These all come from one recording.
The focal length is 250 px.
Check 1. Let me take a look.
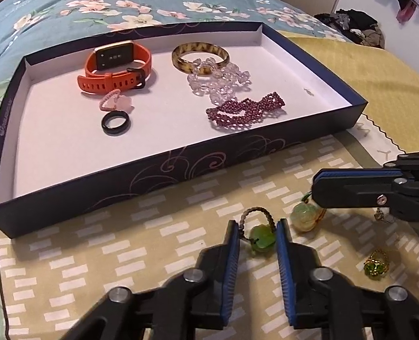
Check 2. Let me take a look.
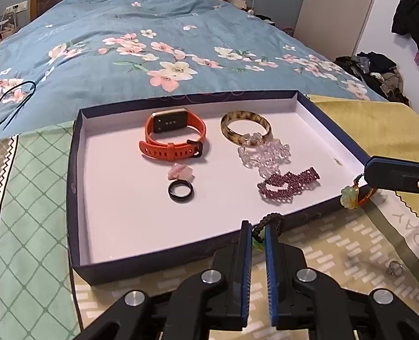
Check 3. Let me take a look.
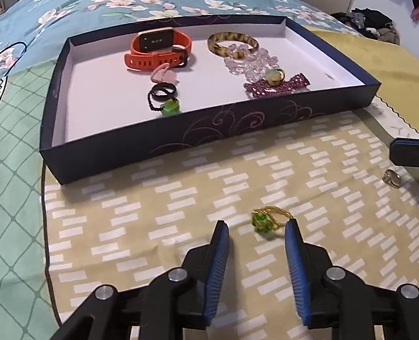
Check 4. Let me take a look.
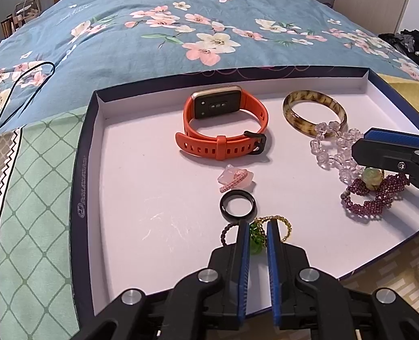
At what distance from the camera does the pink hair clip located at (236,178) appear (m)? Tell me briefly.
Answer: That's 0.161m.
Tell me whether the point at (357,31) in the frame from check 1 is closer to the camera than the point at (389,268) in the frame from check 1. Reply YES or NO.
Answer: NO
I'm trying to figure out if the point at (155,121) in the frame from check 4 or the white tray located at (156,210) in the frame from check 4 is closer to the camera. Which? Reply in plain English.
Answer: The white tray located at (156,210) in the frame from check 4, it seems.
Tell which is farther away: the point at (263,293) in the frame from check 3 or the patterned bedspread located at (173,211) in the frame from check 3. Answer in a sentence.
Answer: That's the patterned bedspread located at (173,211) in the frame from check 3.
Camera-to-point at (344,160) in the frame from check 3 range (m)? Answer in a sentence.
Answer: The camera is 0.171m from the point at (344,160) in the frame from check 3.
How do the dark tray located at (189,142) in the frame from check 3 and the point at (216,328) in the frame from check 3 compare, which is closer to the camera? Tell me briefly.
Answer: That's the point at (216,328) in the frame from check 3.
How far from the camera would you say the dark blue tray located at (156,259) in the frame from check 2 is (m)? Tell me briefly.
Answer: Maybe 0.151m.
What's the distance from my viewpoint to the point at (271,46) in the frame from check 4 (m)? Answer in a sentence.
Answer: The camera is 0.492m from the point at (271,46) in the frame from check 4.
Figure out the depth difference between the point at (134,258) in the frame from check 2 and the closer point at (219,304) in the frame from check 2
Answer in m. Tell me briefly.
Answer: Estimated 0.070m.
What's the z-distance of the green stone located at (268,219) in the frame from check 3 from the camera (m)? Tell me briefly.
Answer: Close to 0.134m.
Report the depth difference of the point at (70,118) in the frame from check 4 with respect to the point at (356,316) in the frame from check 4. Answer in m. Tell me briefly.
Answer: About 0.154m further away.
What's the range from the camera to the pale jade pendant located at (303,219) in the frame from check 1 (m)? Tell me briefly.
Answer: I'd say 0.132m.
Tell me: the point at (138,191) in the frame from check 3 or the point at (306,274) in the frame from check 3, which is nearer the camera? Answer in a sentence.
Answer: The point at (306,274) in the frame from check 3 sits closer.
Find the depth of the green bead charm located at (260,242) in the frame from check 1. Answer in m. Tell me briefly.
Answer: Roughly 0.125m.
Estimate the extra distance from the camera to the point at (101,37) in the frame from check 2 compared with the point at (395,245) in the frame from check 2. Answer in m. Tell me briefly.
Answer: About 0.467m further away.
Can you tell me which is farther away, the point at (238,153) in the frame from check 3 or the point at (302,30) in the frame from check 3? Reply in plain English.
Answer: Looks like the point at (302,30) in the frame from check 3.
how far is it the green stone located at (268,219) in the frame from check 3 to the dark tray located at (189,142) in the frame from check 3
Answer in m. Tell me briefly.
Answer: approx 0.071m
